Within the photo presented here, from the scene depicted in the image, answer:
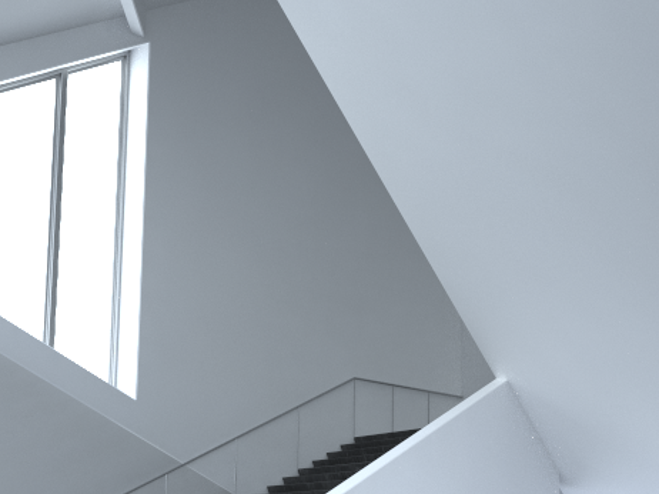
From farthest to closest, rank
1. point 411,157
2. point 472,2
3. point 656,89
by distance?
1. point 411,157
2. point 472,2
3. point 656,89

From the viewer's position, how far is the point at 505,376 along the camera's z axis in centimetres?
1660

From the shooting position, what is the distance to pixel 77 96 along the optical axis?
20.3 meters

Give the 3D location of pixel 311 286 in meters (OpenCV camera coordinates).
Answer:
(-0.33, 0.71, 22.86)

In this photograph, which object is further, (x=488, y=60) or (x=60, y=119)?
(x=60, y=119)

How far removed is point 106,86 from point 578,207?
1049 centimetres

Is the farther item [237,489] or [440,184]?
[237,489]

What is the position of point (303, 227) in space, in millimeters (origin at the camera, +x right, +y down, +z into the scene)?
(-482, -340, 22930)

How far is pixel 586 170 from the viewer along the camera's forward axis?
11.9m

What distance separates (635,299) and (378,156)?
337cm

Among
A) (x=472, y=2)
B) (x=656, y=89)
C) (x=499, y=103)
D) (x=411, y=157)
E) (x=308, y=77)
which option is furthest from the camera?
(x=308, y=77)

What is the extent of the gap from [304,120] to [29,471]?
8809 mm

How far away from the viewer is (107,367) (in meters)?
19.8

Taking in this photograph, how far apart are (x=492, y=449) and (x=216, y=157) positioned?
791 centimetres

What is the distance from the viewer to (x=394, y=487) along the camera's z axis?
13.9 m

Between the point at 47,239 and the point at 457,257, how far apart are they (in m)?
7.21

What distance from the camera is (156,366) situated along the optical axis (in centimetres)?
1979

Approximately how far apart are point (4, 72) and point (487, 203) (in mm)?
8326

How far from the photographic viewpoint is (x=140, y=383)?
19494 mm

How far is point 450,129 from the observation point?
1305cm

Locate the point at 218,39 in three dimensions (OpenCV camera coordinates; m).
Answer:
(-1.91, -3.55, 22.04)

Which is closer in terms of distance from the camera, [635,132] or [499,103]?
[635,132]

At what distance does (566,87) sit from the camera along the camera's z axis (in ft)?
36.8
